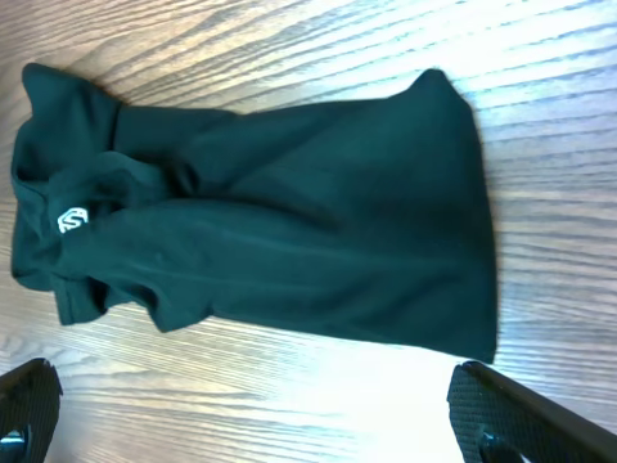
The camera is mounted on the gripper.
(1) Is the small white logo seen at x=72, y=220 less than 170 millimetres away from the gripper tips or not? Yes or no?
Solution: No.
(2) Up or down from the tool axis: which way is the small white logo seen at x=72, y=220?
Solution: Down.
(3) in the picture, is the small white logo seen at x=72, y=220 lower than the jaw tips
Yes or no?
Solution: No.
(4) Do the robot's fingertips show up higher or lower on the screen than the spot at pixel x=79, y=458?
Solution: Higher.
